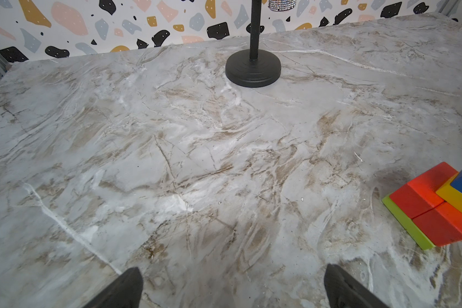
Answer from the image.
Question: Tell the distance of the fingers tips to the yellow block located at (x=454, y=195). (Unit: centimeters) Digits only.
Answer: 22.0

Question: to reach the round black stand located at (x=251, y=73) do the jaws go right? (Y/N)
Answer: Y.

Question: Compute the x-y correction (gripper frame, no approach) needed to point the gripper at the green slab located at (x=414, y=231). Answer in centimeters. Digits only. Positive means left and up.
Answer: (-19.7, -5.4)

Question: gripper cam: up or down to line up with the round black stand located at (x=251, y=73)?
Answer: up

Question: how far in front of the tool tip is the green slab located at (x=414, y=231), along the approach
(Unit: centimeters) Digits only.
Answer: 8.9

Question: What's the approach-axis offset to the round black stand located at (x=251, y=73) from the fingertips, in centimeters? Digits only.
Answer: 33.7

